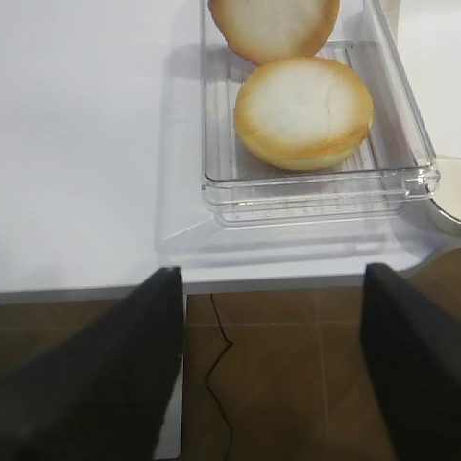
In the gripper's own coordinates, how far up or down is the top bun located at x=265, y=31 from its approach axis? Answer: up 6.5 centimetres
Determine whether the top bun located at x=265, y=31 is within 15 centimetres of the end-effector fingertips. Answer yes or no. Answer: no
